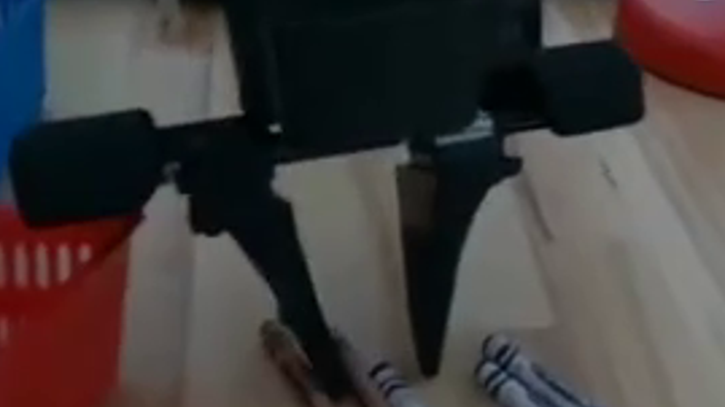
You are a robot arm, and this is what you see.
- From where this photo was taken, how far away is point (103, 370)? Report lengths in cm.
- roughly 28.1 centimeters
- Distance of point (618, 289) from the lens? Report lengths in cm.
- roughly 33.6 centimeters
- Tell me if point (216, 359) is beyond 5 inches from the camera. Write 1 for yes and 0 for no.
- 1
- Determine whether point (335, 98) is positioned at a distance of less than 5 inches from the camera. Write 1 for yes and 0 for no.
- 0
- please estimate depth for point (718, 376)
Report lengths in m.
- roughly 0.298 meters
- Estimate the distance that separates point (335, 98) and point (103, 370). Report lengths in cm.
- roughly 12.1 centimeters
